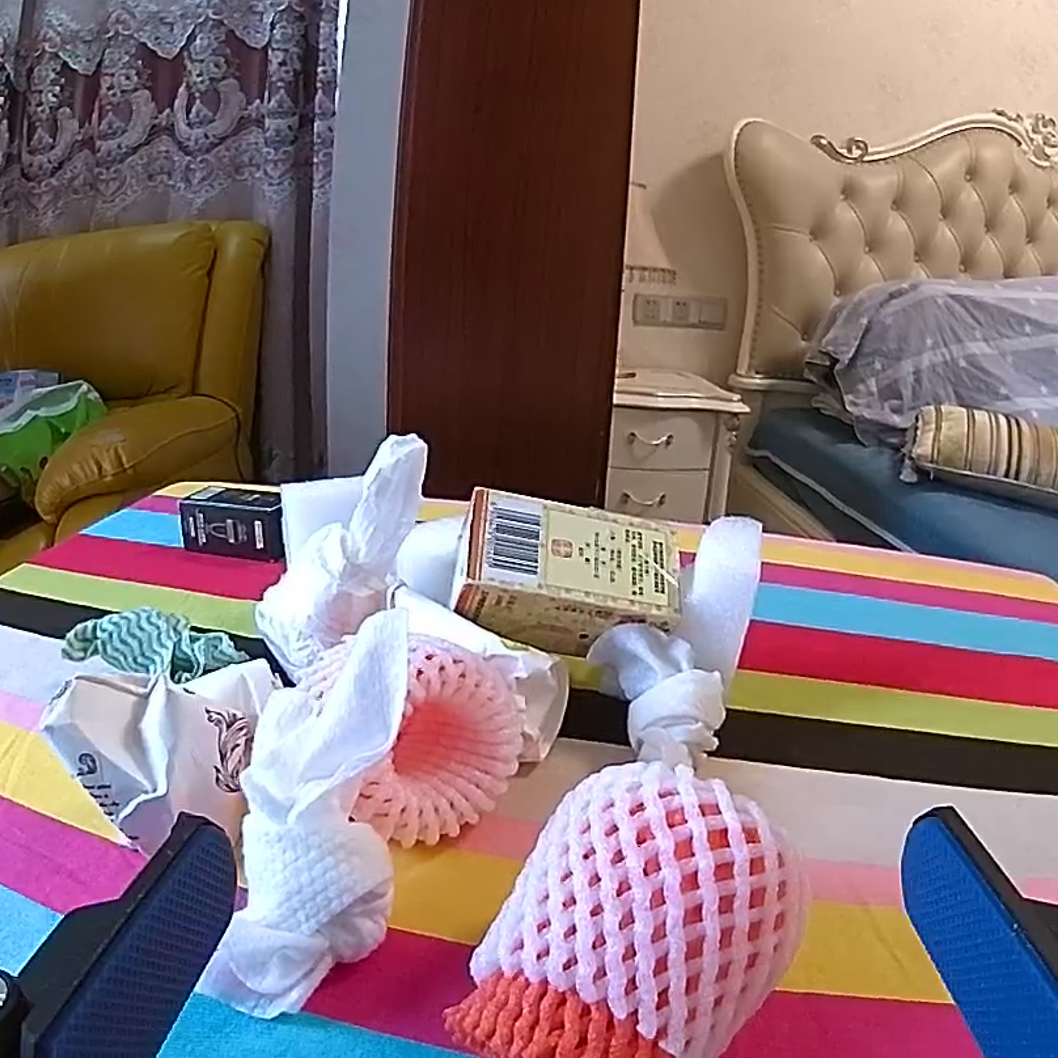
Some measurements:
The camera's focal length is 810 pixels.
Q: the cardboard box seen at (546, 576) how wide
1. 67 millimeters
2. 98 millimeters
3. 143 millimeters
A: 1.
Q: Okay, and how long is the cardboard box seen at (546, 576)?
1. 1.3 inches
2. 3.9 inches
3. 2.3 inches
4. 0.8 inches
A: 2.
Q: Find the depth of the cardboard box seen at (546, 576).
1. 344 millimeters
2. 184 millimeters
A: 1.
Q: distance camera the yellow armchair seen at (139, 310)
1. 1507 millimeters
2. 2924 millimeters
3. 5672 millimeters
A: 1.
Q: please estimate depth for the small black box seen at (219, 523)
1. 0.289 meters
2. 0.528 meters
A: 2.
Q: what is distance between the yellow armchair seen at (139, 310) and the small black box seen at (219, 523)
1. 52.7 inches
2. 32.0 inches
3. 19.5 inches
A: 1.
